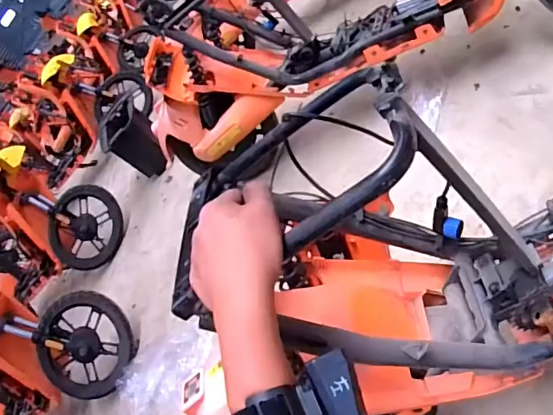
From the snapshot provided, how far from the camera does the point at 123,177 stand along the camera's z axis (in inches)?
103.99

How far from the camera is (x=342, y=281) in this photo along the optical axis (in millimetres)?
690

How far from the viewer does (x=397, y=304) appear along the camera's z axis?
26.11 inches

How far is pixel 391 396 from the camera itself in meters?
0.574

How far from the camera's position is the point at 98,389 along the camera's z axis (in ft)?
5.250

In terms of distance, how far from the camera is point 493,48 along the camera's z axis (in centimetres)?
118.7

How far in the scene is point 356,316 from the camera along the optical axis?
2.021 feet

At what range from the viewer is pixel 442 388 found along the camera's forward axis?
1.859 ft

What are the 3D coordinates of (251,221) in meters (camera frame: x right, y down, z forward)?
(-0.019, 0.011, 0.383)

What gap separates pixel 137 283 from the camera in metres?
1.756

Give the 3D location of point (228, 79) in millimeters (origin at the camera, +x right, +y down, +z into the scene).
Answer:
(-155, -357, 1369)
